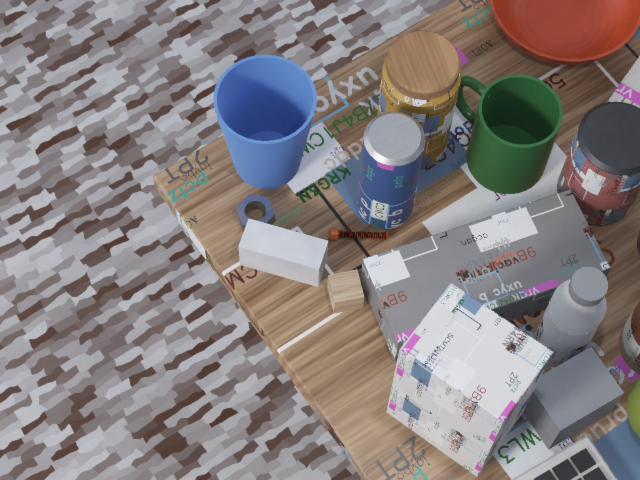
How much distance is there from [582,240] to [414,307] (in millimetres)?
166

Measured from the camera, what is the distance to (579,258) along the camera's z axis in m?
1.20

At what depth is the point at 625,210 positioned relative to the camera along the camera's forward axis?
124.6cm

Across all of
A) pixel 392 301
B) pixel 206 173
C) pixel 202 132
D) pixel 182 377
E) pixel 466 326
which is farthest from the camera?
pixel 202 132

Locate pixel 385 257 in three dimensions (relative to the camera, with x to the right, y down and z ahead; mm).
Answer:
(58, 16, 1192)

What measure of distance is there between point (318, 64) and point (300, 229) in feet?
3.19

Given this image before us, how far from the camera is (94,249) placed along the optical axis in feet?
6.71

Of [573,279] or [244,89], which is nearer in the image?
[573,279]

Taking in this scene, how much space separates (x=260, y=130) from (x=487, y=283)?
274mm

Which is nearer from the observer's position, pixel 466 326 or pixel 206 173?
pixel 466 326

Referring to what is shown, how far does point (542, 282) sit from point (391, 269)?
0.13 m

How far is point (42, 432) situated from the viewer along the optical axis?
192.2 centimetres

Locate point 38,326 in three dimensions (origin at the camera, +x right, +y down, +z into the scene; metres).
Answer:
(-0.417, 0.128, 1.990)

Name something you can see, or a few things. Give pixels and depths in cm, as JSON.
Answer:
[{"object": "mug", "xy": [515, 122], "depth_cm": 129.7}, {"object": "bolt", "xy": [352, 234], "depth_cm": 124.7}]

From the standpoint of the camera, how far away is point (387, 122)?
1153 mm

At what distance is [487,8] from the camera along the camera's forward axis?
4.480ft

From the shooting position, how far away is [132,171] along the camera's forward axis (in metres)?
2.10

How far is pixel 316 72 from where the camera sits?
7.164ft
